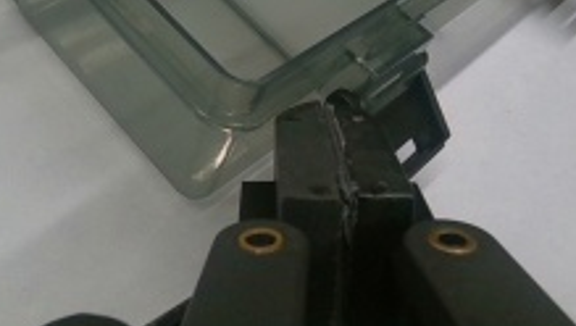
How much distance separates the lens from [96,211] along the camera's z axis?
0.110 m

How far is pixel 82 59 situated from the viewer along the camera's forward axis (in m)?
0.114

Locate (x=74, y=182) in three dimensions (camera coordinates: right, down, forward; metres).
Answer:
(-0.042, 0.004, 0.111)

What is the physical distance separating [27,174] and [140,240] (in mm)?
26

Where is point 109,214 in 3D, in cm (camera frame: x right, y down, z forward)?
(-3.5, 1.0, 11.0)

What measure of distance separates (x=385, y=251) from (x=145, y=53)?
0.048 metres

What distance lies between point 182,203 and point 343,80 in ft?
0.138

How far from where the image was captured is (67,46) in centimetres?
11.6

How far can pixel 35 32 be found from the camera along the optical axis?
0.125m

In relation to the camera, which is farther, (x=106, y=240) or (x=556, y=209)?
(x=556, y=209)

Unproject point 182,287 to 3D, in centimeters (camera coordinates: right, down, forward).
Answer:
(-2.0, 2.4, 10.8)

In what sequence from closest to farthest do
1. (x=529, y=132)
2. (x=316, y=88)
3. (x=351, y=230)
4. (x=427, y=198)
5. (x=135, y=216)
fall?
(x=351, y=230), (x=316, y=88), (x=135, y=216), (x=427, y=198), (x=529, y=132)

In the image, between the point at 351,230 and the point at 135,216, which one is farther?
the point at 135,216

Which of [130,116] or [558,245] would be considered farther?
[558,245]

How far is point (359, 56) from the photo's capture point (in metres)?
0.094

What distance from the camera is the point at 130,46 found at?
0.294ft

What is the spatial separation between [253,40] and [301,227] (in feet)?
0.290

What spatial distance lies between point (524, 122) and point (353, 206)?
0.116m

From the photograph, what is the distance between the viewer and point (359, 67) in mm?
100

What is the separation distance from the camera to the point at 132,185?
0.376ft

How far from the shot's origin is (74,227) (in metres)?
0.107

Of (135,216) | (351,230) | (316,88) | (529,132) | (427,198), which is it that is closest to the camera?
(351,230)
